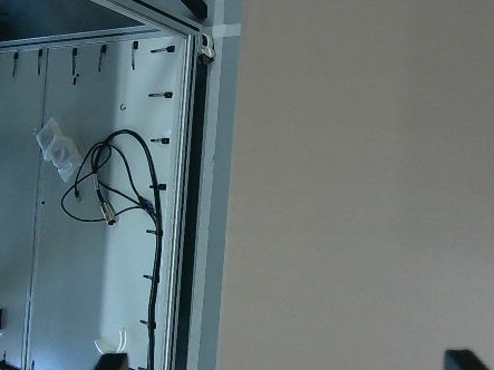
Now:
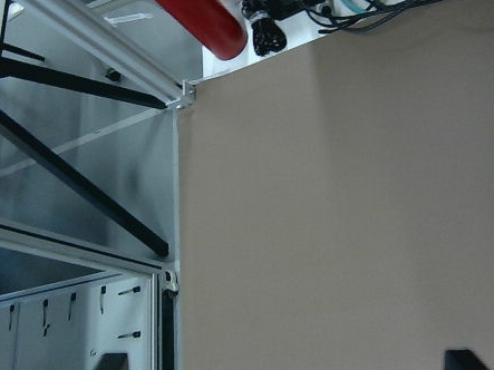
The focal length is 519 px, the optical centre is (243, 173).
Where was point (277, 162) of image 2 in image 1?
out of view
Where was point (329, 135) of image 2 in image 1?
out of view
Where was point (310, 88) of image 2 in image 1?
out of view
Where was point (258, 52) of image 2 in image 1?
out of view
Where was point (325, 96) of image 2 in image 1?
out of view
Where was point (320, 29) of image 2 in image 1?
out of view
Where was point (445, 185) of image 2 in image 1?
out of view
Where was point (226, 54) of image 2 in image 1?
out of view
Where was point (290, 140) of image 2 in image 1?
out of view
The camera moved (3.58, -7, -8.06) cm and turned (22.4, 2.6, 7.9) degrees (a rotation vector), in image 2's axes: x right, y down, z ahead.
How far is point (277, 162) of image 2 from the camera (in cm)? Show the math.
Match in image 1: out of view, so can't triangulate
Depth ≈ 66.2 cm
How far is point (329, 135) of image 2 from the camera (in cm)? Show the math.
Match in image 1: out of view, so can't triangulate
Depth ≈ 63.6 cm
